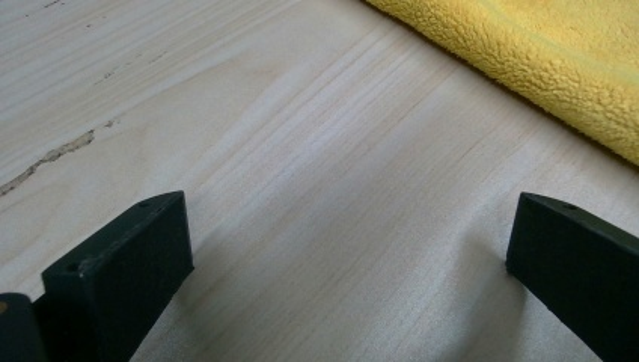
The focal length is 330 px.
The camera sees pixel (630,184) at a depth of 0.107 m.
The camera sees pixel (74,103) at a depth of 0.123 m.
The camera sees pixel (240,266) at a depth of 0.095 m.
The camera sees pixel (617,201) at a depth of 0.104 m.
